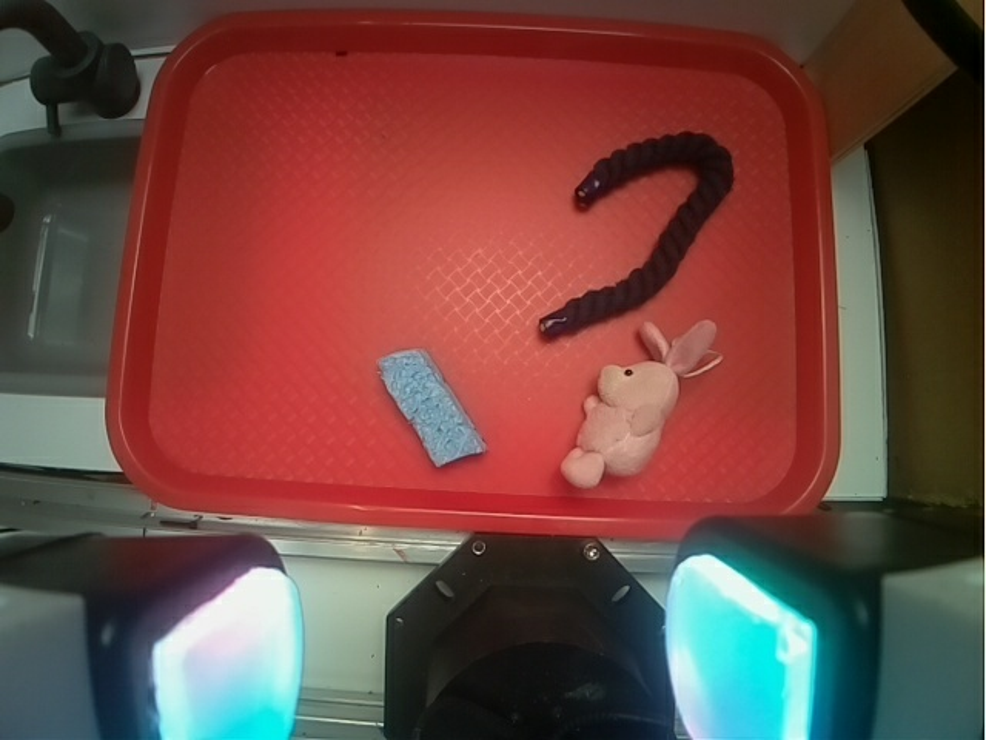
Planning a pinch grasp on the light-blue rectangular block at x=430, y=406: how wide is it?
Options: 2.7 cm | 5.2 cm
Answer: 2.7 cm
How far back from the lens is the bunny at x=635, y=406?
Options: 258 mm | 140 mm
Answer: 258 mm
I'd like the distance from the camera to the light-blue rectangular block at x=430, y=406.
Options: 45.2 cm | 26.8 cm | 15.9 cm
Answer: 26.8 cm
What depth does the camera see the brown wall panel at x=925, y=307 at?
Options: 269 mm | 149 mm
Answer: 269 mm
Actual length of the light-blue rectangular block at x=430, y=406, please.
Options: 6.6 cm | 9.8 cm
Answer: 6.6 cm
